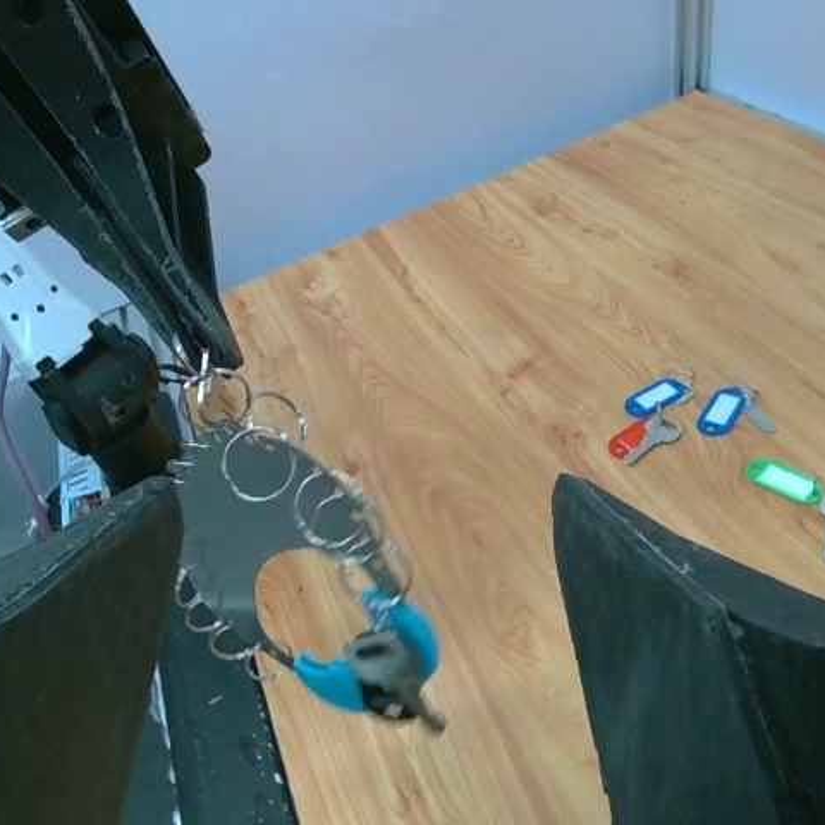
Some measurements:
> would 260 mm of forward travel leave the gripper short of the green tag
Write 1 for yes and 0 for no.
0
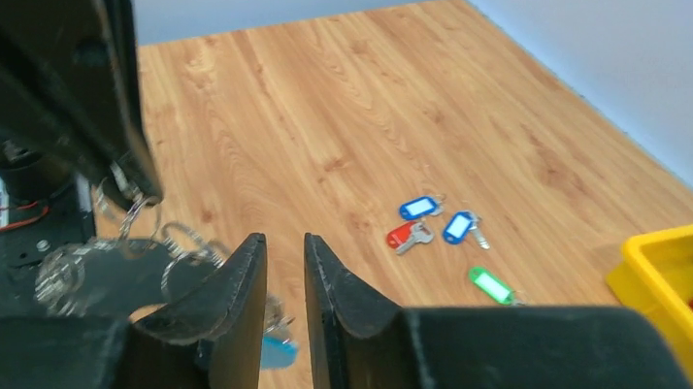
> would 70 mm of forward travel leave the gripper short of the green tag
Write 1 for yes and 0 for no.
1
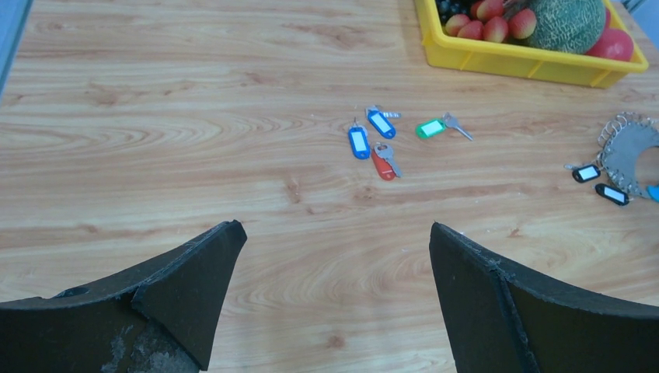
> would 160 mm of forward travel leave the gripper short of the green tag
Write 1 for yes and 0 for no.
1
